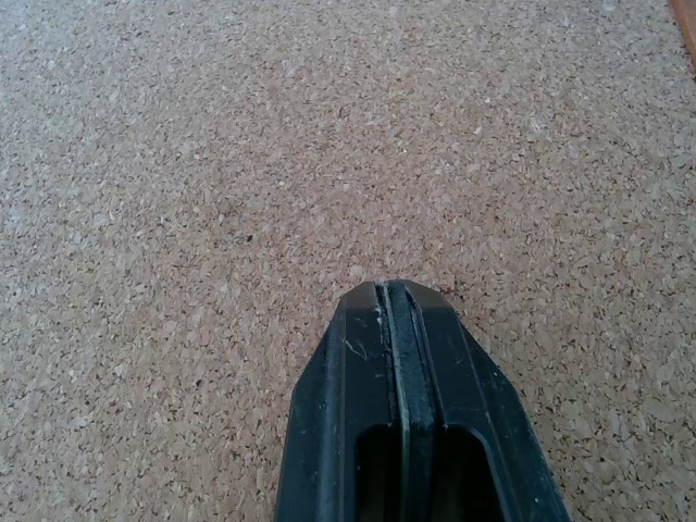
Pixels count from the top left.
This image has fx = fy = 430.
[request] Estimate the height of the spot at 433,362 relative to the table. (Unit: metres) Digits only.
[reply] 0.032
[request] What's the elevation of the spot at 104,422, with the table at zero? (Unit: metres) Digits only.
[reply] 0.000
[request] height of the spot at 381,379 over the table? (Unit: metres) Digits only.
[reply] 0.034
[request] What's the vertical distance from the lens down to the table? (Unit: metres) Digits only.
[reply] 0.100
